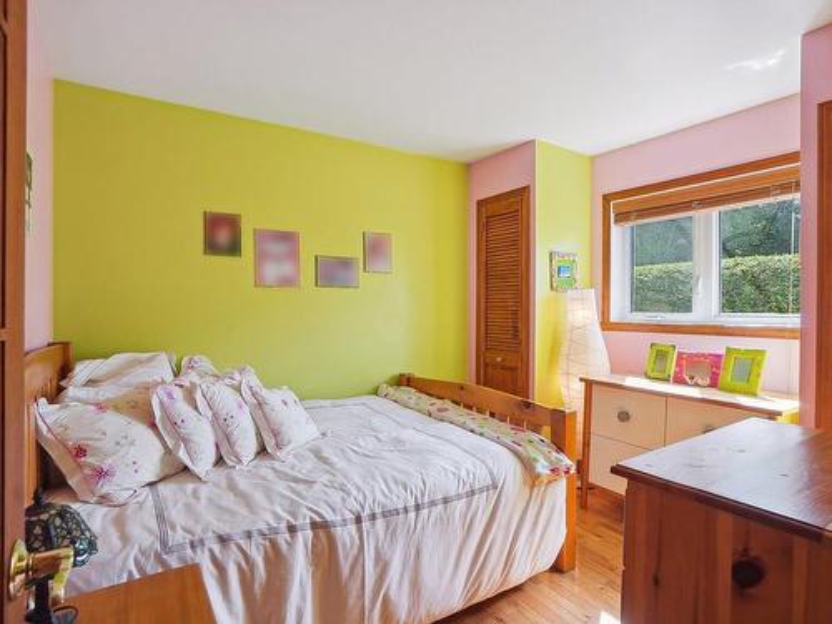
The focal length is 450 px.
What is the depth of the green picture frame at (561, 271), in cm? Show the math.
Edges: (562, 251), (562, 292)
Actual size: about 26.7 cm
Size in the image = 292 - 251 = 41 px
Distance from the camera = focal length * actual size / size in the image = 450 * 26.7 / 41 = 293.0 cm
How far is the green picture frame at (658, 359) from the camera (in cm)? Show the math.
Edges: (664, 343), (658, 380)
Actual size: about 21.7 cm
Size in the image = sqrt((664 - 658)^2 + (380 - 343)^2) = 37 px
Distance from the camera = focal length * actual size / size in the image = 450 * 21.7 / 37 = 263.9 cm
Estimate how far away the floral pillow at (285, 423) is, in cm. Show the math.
Edges: (245, 381), (282, 456)
Actual size: about 34.8 cm
Size in the image = sqrt((282 - 245)^2 + (456 - 381)^2) = 84 px
Distance from the camera = focal length * actual size / size in the image = 450 * 34.8 / 84 = 186.4 cm
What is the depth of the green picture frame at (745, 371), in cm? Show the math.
Edges: (746, 347), (738, 393)
Actual size: about 22.5 cm
Size in the image = sqrt((746 - 738)^2 + (393 - 347)^2) = 47 px
Distance from the camera = focal length * actual size / size in the image = 450 * 22.5 / 47 = 215.4 cm
